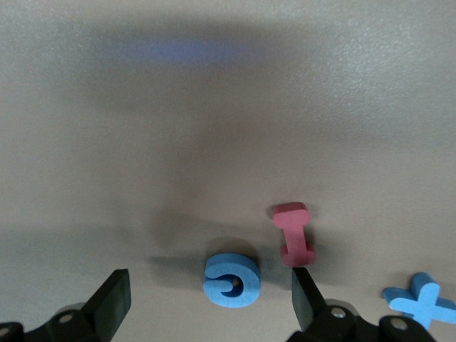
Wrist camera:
Input: From the camera's view, to reach the blue plus near (420, 303), which way must the red letter near (293, 240) travel horizontally?
Output: right
Input: Considering only the image's vertical axis, to reach the blue plus near (420, 303), which way does the red letter near (293, 240) need to move?
Output: down
